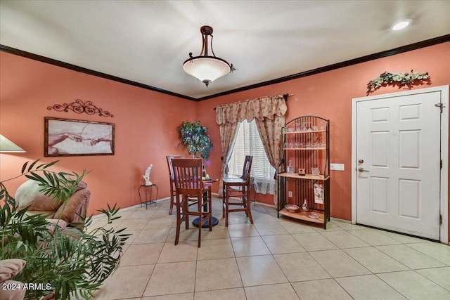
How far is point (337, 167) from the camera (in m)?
3.049
